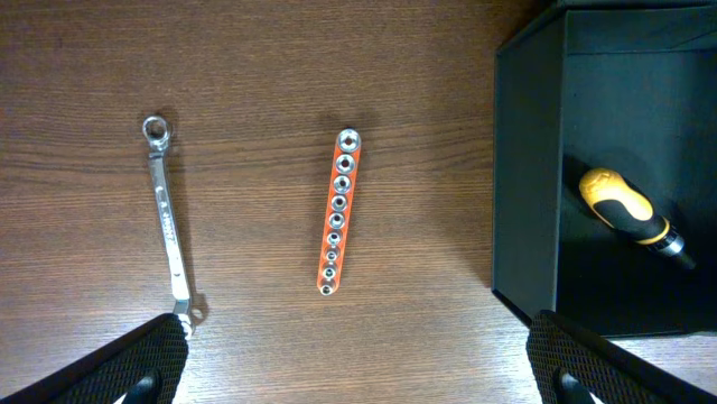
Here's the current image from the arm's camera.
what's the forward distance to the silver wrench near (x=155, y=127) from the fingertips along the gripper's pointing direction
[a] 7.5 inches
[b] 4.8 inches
[a]
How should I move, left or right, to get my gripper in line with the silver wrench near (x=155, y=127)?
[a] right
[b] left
[b]
